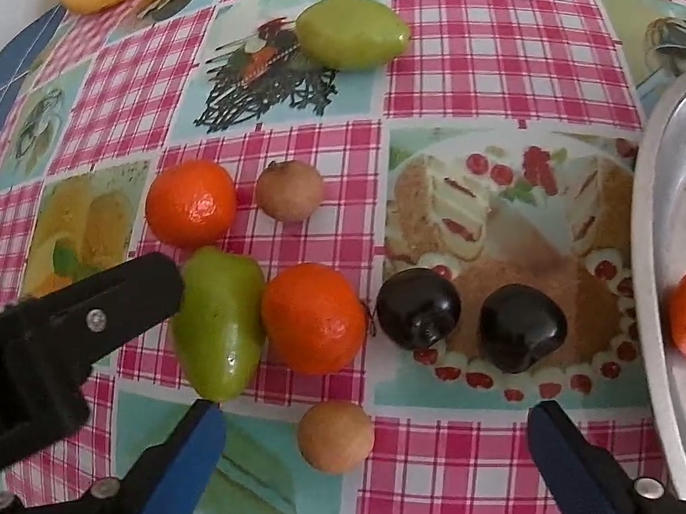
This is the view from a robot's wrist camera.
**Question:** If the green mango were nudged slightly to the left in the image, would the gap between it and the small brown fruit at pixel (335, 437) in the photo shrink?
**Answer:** no

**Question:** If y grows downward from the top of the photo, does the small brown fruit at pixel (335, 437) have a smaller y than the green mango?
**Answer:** no

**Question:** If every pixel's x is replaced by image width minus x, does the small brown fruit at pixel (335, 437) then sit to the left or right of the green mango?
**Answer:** left

